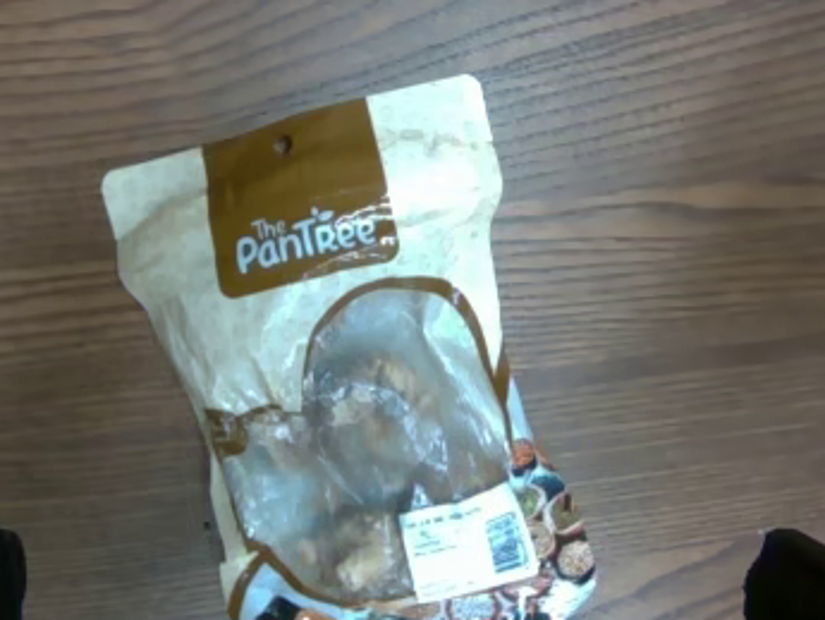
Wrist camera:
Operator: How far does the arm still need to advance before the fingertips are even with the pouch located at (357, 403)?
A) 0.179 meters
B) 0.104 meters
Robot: A) 0.179 meters
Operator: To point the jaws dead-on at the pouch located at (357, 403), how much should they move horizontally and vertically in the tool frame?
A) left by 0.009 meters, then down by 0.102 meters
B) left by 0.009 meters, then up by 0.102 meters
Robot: A) left by 0.009 meters, then down by 0.102 meters
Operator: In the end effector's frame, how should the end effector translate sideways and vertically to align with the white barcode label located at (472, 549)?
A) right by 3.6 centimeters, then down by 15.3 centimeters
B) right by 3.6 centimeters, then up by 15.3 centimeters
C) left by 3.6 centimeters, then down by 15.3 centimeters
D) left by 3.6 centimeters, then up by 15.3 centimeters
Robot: A) right by 3.6 centimeters, then down by 15.3 centimeters
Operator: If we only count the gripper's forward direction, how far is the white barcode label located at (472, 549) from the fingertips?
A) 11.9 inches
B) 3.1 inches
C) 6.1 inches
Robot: C) 6.1 inches
